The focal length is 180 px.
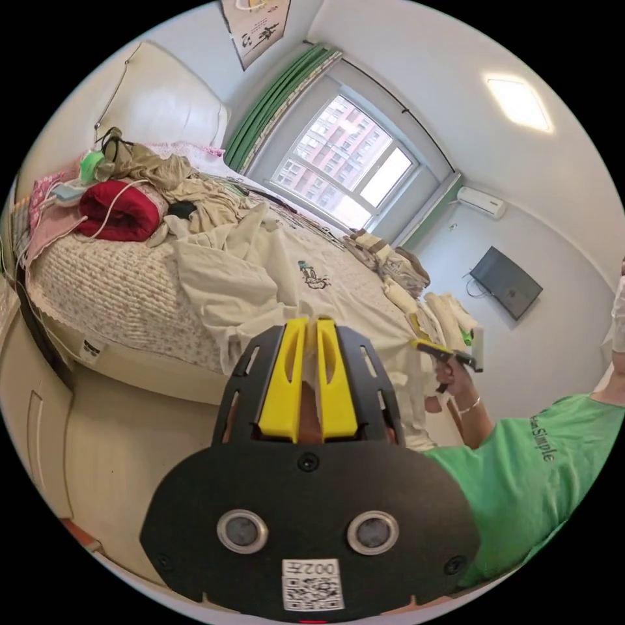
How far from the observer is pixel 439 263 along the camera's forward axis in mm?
2522

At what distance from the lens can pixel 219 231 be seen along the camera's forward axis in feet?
1.132

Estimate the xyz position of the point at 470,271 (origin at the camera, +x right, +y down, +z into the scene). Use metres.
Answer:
(2.243, -0.682, 2.069)

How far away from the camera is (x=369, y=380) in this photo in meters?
0.077

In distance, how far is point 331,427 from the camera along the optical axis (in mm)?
60

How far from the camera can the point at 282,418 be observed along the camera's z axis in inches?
2.48

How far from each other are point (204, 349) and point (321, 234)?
1.100 meters

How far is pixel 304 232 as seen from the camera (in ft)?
3.355

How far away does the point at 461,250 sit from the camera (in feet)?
7.267

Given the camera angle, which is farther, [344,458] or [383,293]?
[383,293]

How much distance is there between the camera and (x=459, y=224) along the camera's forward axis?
226.4 centimetres

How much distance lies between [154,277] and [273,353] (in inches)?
11.49

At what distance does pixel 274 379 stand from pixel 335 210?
288.6 cm

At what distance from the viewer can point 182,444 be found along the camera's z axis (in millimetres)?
454

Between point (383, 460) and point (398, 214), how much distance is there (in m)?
3.262

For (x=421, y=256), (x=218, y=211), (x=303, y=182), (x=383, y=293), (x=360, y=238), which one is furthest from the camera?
(x=421, y=256)

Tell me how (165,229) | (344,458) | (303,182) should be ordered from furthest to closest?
(303,182), (165,229), (344,458)

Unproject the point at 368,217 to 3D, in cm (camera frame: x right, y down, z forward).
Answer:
(84.0, -159.5, 261.4)

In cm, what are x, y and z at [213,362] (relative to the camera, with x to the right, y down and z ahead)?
(-20.4, 8.9, 32.8)

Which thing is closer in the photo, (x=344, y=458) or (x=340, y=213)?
(x=344, y=458)

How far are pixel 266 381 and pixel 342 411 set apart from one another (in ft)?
0.113

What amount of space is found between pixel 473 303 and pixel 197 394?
2956 millimetres

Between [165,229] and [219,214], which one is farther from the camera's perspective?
[219,214]
